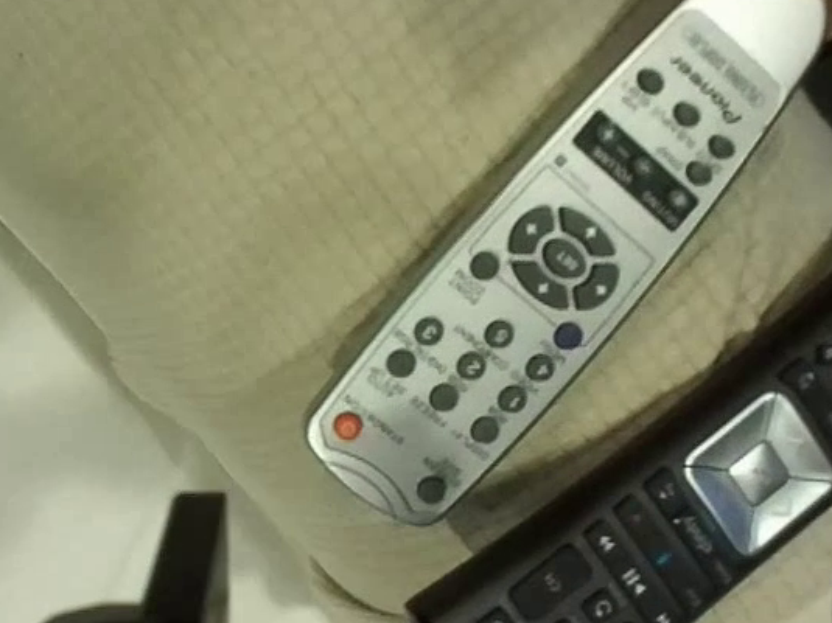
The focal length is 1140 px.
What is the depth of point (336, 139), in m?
0.289
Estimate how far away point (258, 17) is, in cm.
28.1
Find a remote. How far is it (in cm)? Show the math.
Pixel: (559, 249)
Opposite edges: (511, 171), (646, 288)
Size in pixels = sqrt((646 - 511)^2 + (288 - 171)^2) = 179 px
Physical size: about 4.4 cm
Depth = focal length * physical size / size in pixels = 1140 * 4.4 / 179 = 28.0 cm
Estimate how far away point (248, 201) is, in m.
0.300
